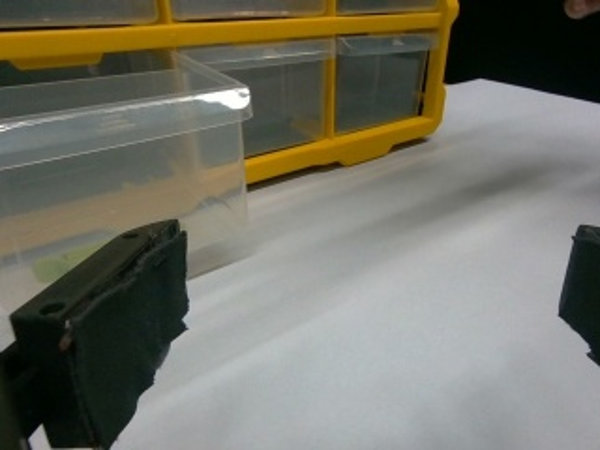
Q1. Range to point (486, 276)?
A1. 223 mm

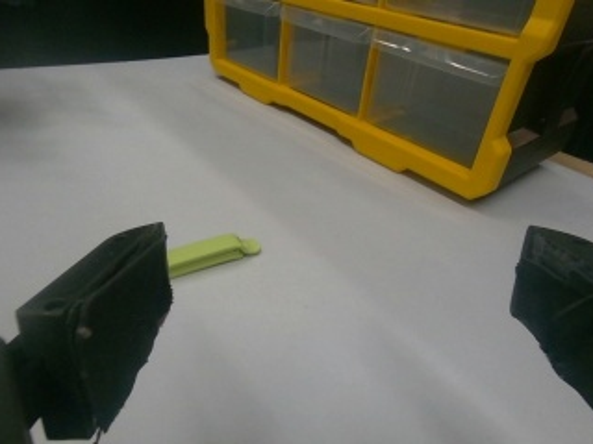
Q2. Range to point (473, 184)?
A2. 296 mm

